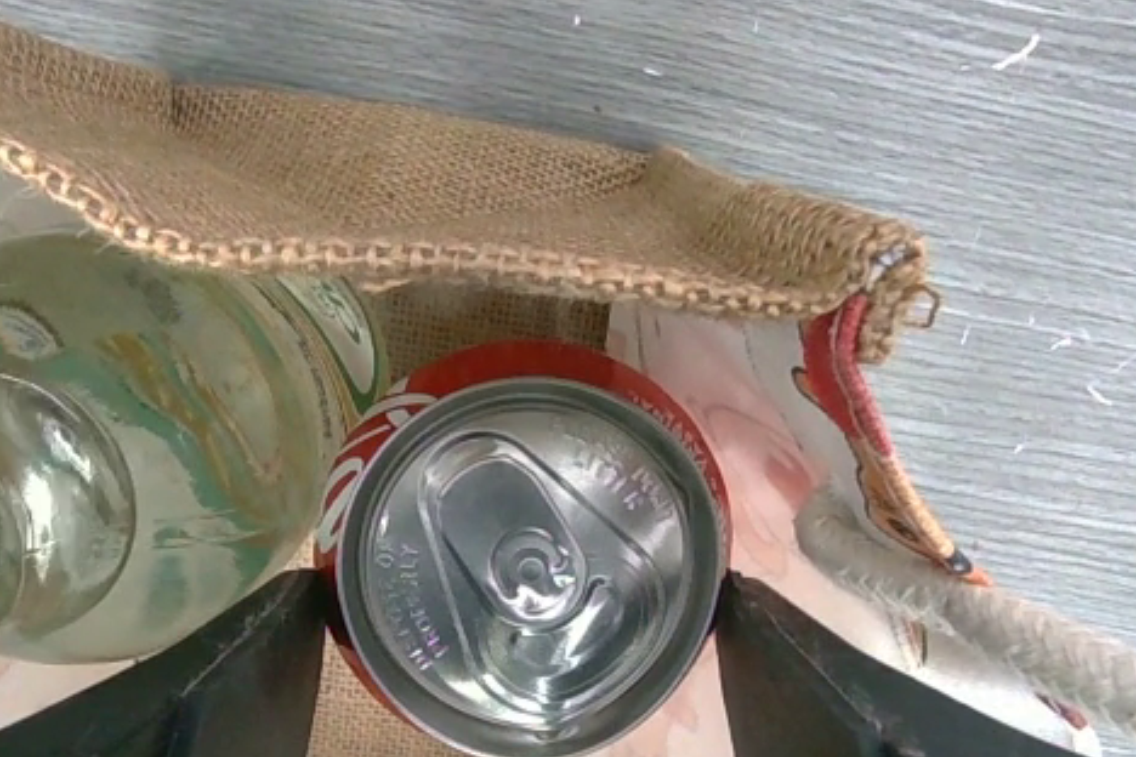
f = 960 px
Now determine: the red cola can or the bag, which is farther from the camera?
the red cola can
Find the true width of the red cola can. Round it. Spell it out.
six centimetres
